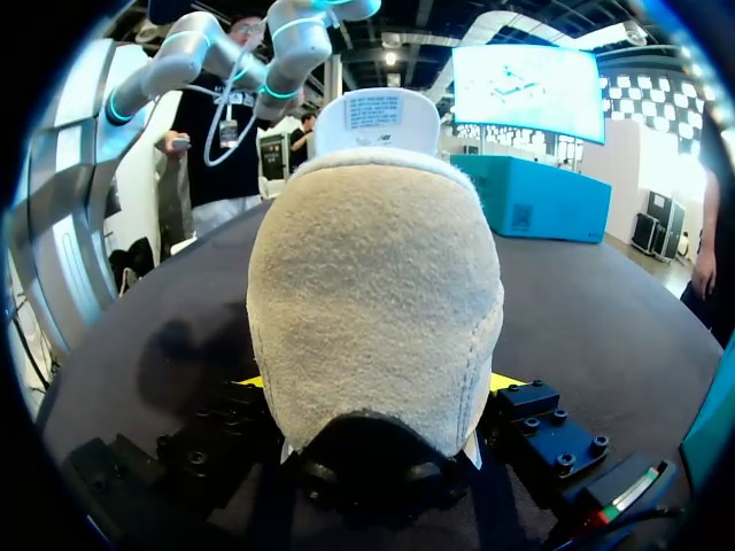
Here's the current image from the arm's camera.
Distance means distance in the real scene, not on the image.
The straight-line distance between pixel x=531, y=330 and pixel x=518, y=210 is 269 mm.
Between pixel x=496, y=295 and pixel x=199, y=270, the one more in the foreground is pixel x=496, y=295.
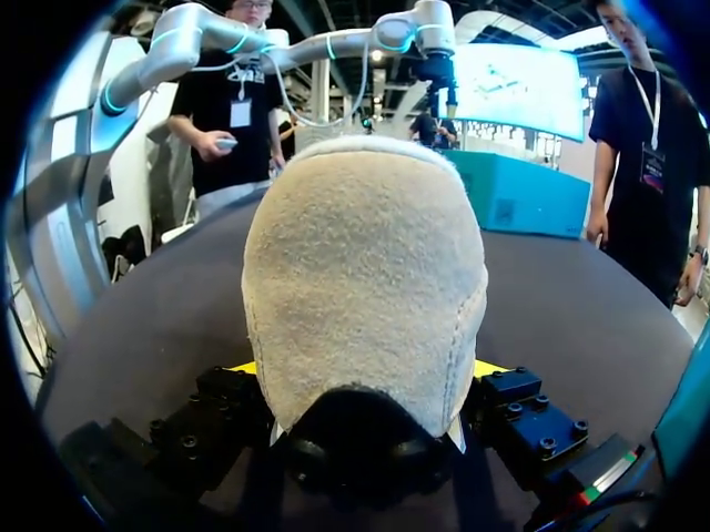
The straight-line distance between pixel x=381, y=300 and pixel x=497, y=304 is 190 mm.
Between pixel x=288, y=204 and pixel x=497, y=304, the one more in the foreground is pixel x=288, y=204.
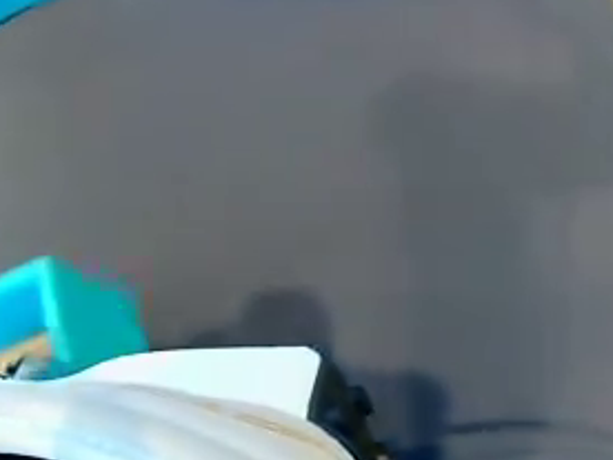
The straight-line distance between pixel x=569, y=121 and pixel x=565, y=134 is 20 mm.
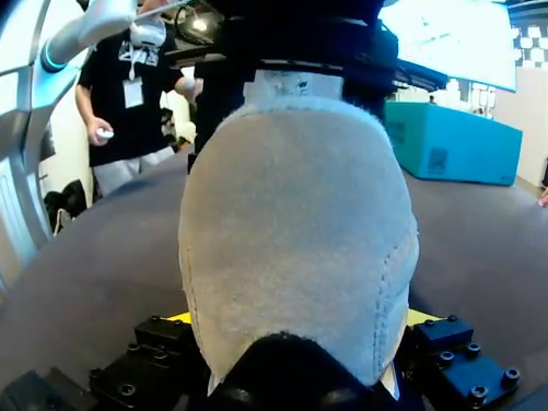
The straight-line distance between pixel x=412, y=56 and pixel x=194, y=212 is 1734 mm.
